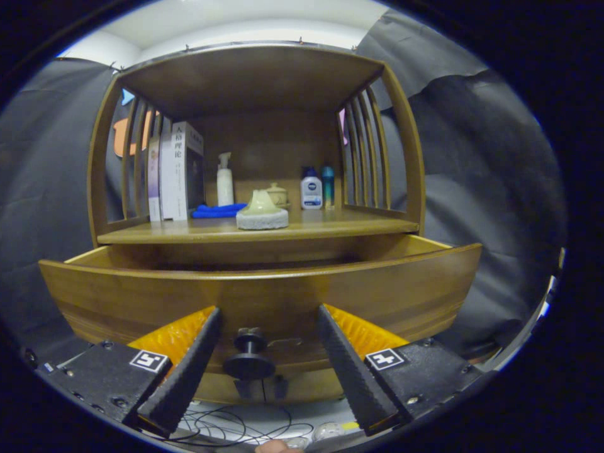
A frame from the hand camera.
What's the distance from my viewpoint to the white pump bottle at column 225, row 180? About 51.0 cm.
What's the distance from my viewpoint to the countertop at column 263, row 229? About 26.4 cm.
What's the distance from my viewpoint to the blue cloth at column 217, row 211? About 42.4 cm.
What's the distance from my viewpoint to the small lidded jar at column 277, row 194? About 51.2 cm.
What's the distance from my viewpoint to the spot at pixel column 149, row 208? About 37.8 cm.
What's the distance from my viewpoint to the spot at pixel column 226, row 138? About 52.9 cm.
